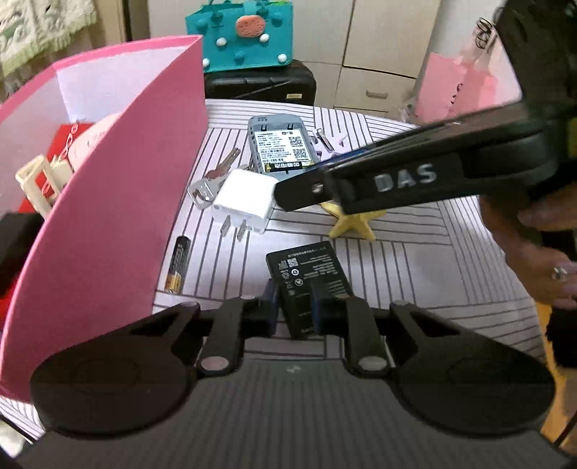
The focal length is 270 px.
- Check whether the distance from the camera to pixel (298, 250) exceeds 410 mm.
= no
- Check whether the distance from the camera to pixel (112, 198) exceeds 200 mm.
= no
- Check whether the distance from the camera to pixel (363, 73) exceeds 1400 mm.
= no
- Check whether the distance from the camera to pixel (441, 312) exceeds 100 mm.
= yes
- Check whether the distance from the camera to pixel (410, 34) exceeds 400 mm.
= yes
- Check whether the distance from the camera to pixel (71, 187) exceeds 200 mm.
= no
